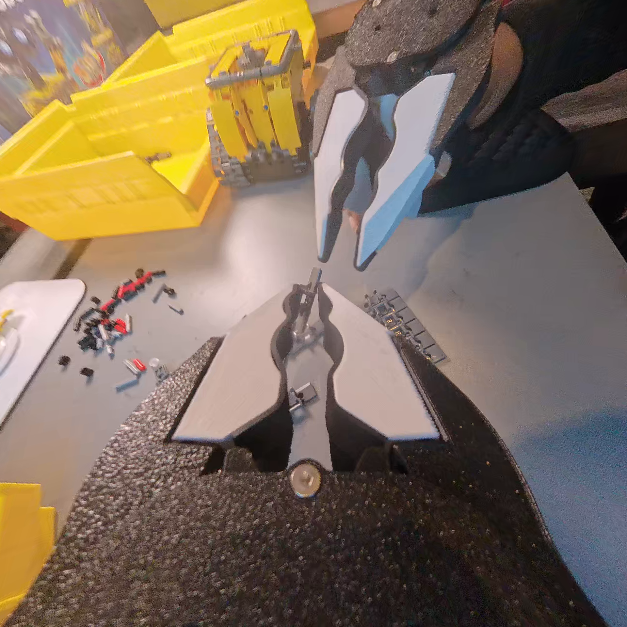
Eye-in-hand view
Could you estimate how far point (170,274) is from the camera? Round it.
31 cm.
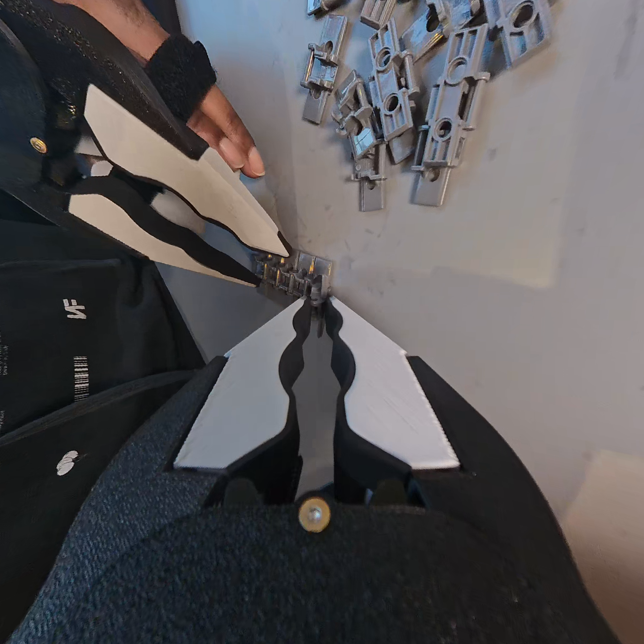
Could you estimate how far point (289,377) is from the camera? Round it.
10 cm.
